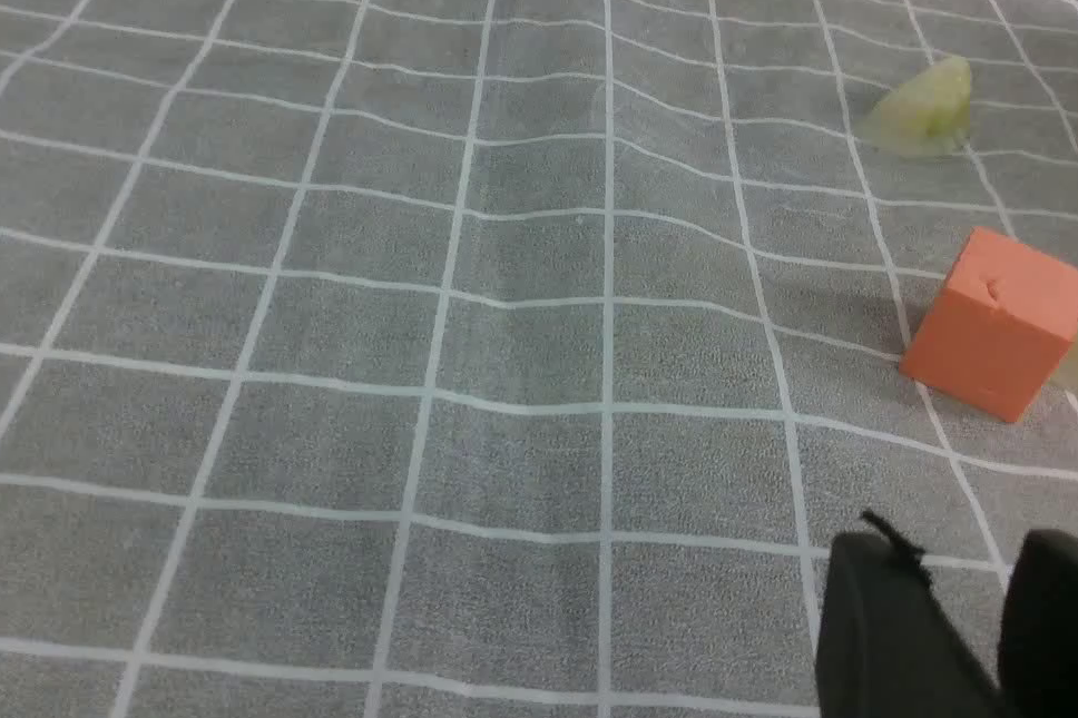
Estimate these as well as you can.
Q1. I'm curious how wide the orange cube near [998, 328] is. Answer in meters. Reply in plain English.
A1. In reality, the orange cube near [998, 328] is 0.035 m wide.

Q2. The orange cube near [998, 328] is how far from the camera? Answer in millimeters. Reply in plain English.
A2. The range from the camera to the orange cube near [998, 328] is 271 mm.

